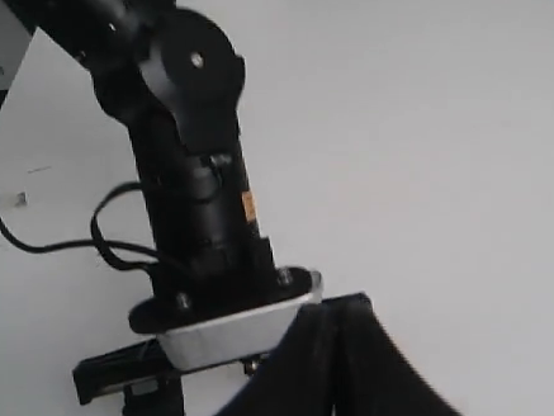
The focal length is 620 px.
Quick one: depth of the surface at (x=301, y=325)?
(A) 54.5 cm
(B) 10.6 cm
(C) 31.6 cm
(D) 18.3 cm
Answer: B
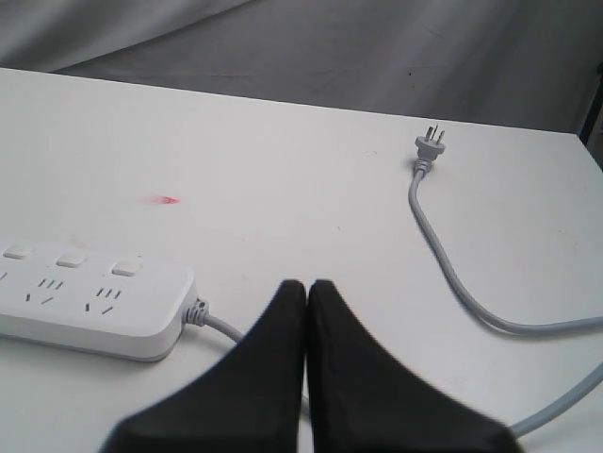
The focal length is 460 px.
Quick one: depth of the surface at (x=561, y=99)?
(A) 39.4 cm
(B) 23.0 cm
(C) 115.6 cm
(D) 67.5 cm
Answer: C
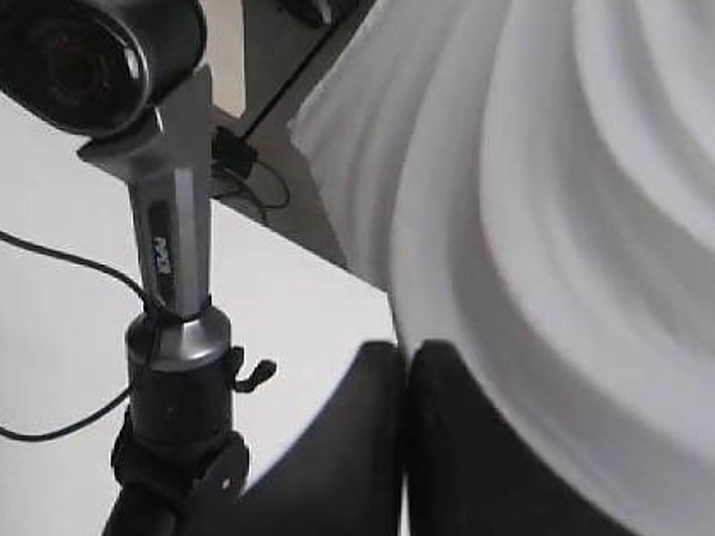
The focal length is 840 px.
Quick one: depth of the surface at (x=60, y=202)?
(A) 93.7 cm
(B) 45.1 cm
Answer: A
